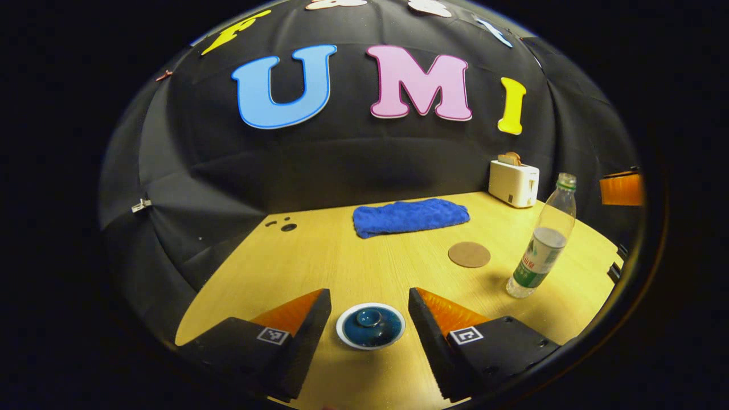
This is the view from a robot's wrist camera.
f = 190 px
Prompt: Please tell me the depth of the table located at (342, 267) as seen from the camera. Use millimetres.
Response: ~348mm.

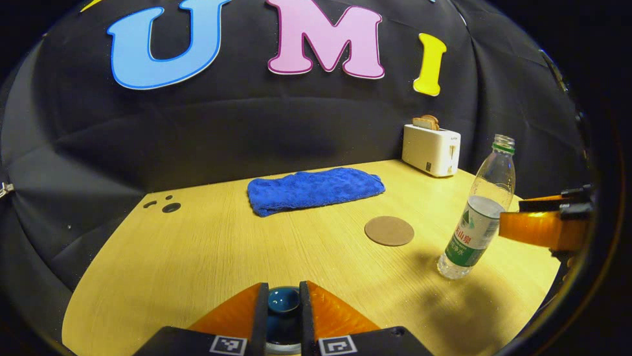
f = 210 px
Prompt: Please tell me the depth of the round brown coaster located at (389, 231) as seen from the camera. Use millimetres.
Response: ~357mm.

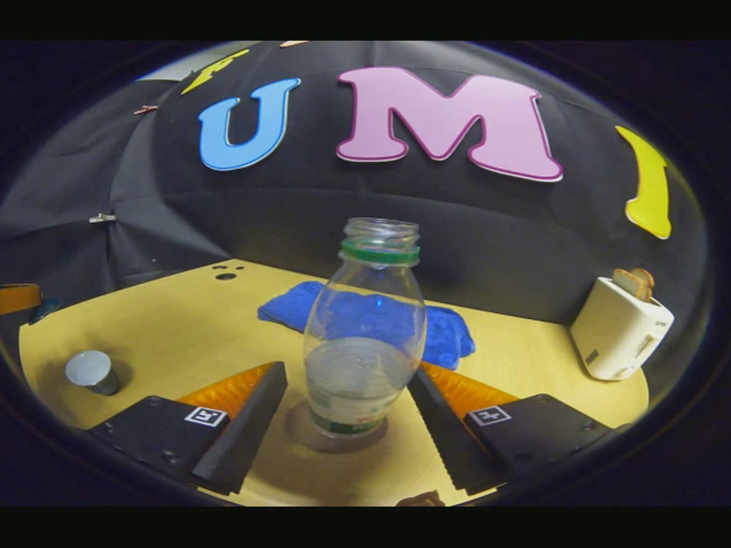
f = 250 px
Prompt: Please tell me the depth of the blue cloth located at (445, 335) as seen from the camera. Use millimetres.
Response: ~329mm.

